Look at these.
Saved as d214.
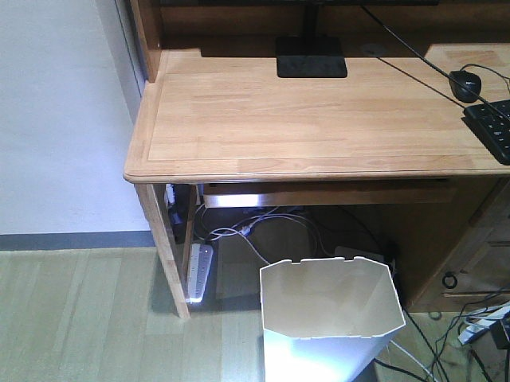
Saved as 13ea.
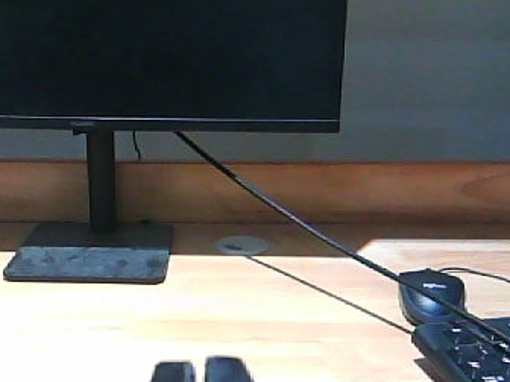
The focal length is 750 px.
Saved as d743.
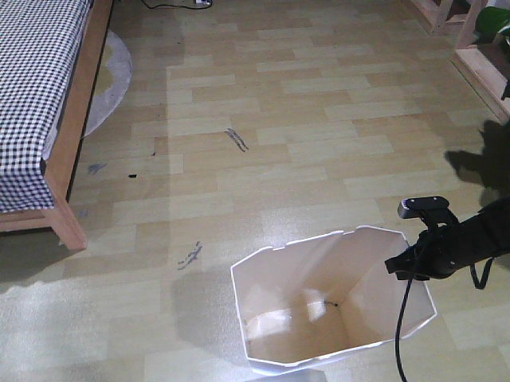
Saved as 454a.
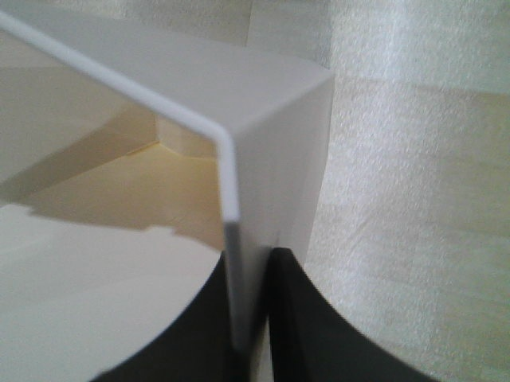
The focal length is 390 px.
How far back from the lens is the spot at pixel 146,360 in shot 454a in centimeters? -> 6.3 cm.
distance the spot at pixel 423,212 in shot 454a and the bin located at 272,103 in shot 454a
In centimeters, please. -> 74.1 cm.
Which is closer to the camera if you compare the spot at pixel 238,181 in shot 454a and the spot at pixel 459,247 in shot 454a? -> The spot at pixel 238,181 in shot 454a.
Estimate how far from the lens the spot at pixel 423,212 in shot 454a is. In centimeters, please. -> 75.6 cm.
